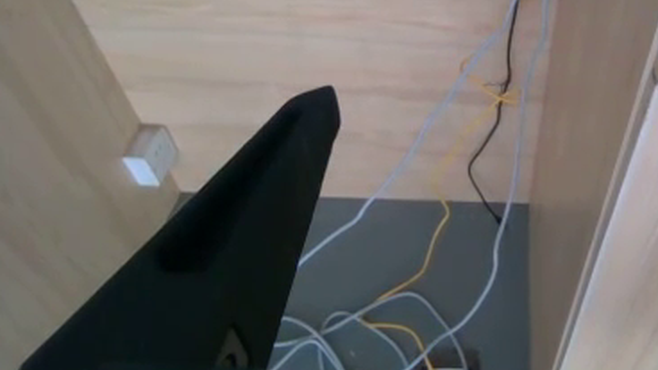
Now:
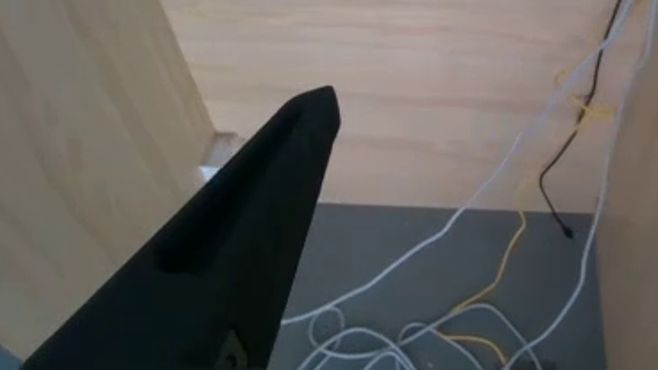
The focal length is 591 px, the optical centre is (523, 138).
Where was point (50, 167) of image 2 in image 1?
out of view
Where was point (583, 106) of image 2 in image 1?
[499, 94]
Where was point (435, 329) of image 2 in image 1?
[359, 318]
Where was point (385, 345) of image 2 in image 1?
[307, 334]
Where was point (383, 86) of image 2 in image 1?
[300, 75]
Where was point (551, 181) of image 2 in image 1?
[479, 170]
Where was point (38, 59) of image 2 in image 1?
out of view
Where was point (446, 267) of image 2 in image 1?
[374, 256]
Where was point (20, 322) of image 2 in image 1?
out of view
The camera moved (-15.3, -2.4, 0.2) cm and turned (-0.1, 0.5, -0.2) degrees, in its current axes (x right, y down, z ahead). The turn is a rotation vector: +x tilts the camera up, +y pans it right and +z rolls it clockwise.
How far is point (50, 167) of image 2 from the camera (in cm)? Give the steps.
Match in image 1: out of view, so can't triangulate
Depth: about 70.5 cm
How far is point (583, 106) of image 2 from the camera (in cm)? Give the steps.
Match in image 1: (499, 94)
Lens distortion: small
Corrected for the turn = (499, 94) rotated by (0.1, -0.5, 0.2) degrees = (494, 93)
Disparity in x = 494 - 583 = -89 px
Pixels from centre = 494 - 523 = -29 px
Depth = (focal length * move right - pixels from centre * move ahead) / disparity = (591 * (-15.3) - (-29) * 0.2) / (-89) = (-9042.3 - (-5.8)) / (-89) = -9036.5 / (-89) = 101.5 cm
